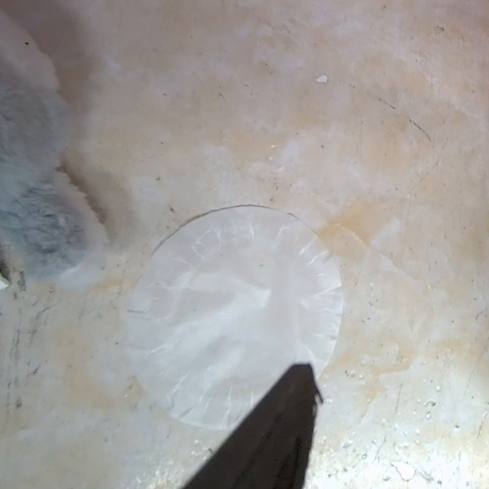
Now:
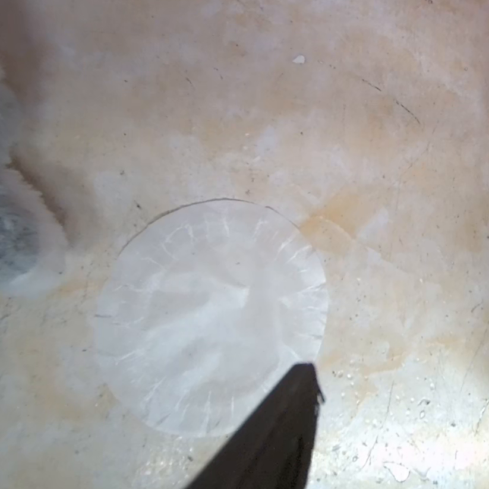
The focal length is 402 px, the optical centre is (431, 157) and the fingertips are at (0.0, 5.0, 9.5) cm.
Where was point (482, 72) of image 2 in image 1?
[488, 95]
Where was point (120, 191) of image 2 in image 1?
[156, 195]
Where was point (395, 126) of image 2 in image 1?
[408, 142]
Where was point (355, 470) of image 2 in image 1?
[363, 468]
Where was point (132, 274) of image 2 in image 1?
[164, 272]
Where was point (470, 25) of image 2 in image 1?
[478, 51]
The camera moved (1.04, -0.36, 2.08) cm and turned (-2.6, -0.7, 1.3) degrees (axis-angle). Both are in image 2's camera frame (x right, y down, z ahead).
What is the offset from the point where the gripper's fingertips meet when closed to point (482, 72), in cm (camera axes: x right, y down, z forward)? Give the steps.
Match in image 1: (488, 95)
Lens distortion: small
Without the rotation = (488, 95) rotated by (2.6, 0.7, -1.3) degrees = (492, 75)
Shift in x = 492 - 482 = 10 px
Pixels from centre = 492 - 431 = 61 px
Depth = (focal length × move right - pixels from centre × move ahead) / shift = (402 × 1.04 - 61 × 2.08) / 10 = (418.08 - 126.88) / 10 = 291.2 / 10 = 29.1 cm
Right of the camera ≈ 3.7 cm
Down from the camera ≈ -5.7 cm
From the fingertips = (right, down, depth) - fingertips = (3.7, -5.7, 29.1) - (0.0, 5.0, 9.5) = (3.7, -10.7, 19.6) cm
Between the fingers? no
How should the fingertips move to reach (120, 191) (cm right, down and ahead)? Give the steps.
Match in image 1: (156, 195)
Lens distortion: small
Without the rotation = (156, 195) rotated by (2.6, 0.7, -1.3) degrees = (165, 183)
Shift in x = 165 - 120 = 45 px
Pixels from centre = 165 - 431 = -266 px
Depth = (focal length × move right - pixels from centre × move ahead) / shift = (402 × 1.04 - (-266) × 2.08) / 45 = (418.08 - (-553.28)) / 45 = 971.36 / 45 = 21.6 cm
Right of the camera ≈ -16.8 cm
Down from the camera ≈ 1.7 cm
From the fingertips = (right, down, depth) - fingertips = (-16.8, 1.7, 21.6) - (0.0, 5.0, 9.5) = (-16.8, -3.3, 12.1) cm
Between the fingers? no
